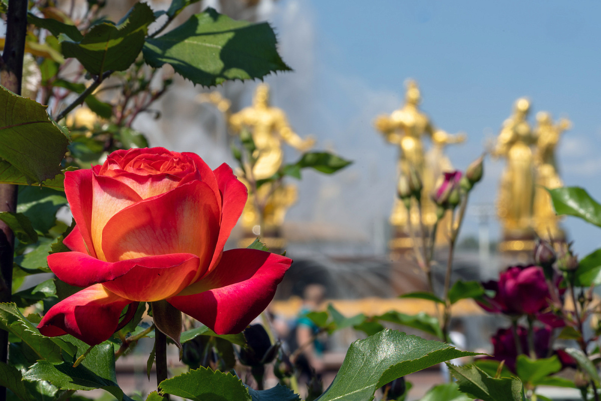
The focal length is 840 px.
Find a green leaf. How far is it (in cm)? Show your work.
Position in the image: (216, 49)
Opposite edges: (143, 47), (277, 51)
Span in pixels = sqrt((277 - 143)^2 + (51 - 47)^2) = 134 px
Actual span ≈ 6.8 cm
Depth = focal length * actual span / span in pixels = 840 * 6.8 / 134 = 42.6 cm
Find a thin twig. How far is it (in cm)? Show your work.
Position in the image: (83, 95)
Opposite edges: (54, 120), (111, 70)
Span in pixels = sqrt((111 - 54)^2 + (120 - 70)^2) = 76 px
Actual span ≈ 3.7 cm
Depth = focal length * actual span / span in pixels = 840 * 3.7 / 76 = 40.9 cm
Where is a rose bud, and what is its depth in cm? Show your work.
Position in the image: (157, 247)
Opposite edges: (50, 254), (290, 259)
Span in pixels = sqrt((290 - 50)^2 + (259 - 254)^2) = 240 px
Actual span ≈ 9.2 cm
Depth = focal length * actual span / span in pixels = 840 * 9.2 / 240 = 32.2 cm
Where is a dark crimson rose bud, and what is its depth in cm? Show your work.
Position in the image: (518, 291)
Opposite edges: (479, 302), (547, 284)
Span in pixels = sqrt((547 - 479)^2 + (302 - 284)^2) = 70 px
Actual span ≈ 4.6 cm
Depth = focal length * actual span / span in pixels = 840 * 4.6 / 70 = 55.2 cm
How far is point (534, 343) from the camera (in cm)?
58.4
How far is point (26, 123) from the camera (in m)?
0.343
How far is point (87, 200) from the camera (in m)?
0.334
